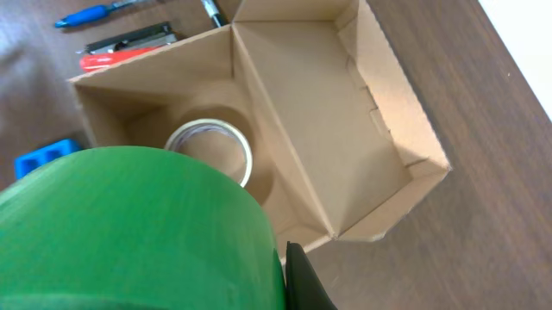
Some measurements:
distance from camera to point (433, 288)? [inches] ~12.4in
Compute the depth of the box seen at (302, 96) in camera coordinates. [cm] ~24.7cm
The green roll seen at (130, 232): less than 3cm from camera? No
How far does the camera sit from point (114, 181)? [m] ~0.066m
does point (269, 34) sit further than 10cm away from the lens Yes
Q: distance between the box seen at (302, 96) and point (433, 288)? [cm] ~26.7cm
